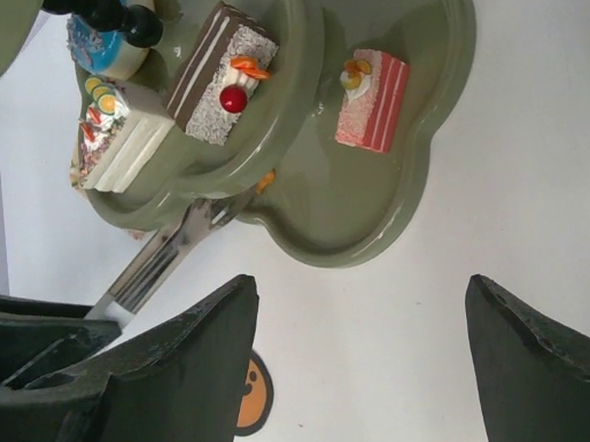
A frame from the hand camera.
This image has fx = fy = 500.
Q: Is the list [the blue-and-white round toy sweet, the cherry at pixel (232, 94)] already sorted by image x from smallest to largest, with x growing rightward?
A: yes
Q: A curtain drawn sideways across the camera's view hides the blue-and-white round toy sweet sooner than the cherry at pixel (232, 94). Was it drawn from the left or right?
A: left
